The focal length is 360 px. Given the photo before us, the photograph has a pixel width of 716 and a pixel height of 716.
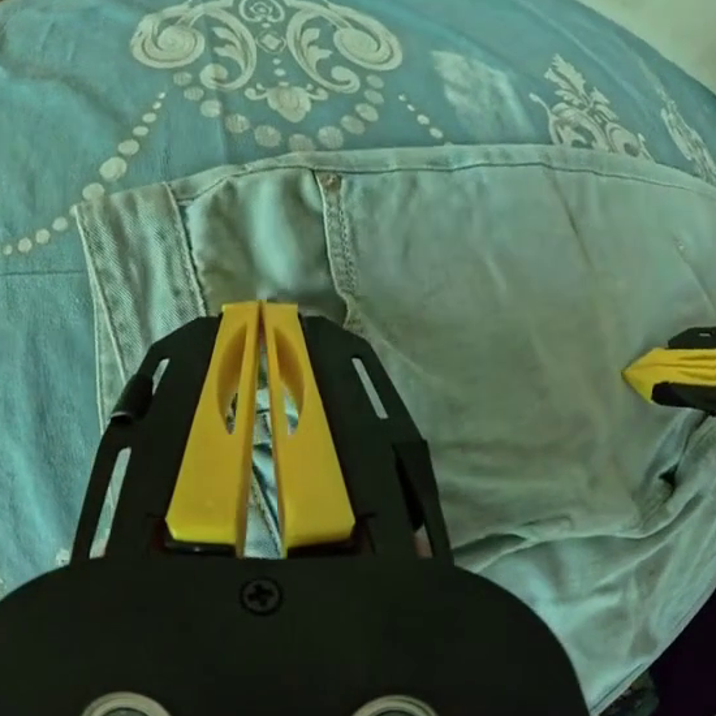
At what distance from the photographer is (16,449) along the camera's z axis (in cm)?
14.7

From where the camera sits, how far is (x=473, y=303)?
22.4 centimetres

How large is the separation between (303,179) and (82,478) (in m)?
0.222

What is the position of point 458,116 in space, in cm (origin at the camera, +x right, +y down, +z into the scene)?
(9.6, -19.7, 26.8)

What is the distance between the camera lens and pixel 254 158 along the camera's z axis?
0.212m

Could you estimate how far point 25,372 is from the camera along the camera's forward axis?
15.4cm

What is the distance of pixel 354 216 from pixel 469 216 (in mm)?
86

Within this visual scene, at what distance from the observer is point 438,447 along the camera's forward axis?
0.202m

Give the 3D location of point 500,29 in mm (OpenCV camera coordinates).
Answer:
(199, -372, 316)

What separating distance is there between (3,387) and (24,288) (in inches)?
2.54

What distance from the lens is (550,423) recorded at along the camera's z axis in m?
0.229

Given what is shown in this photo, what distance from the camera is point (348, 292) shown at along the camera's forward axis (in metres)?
0.204

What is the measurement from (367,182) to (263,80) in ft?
0.404

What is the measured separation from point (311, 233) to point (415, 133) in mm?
134

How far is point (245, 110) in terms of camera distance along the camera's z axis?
0.703ft

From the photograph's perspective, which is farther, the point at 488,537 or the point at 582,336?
the point at 582,336

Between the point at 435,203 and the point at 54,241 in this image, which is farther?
the point at 435,203

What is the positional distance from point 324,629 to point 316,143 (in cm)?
26.1

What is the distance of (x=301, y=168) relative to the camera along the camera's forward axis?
0.683 feet

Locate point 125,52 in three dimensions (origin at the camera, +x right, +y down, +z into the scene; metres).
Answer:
(-0.176, -0.254, 0.191)
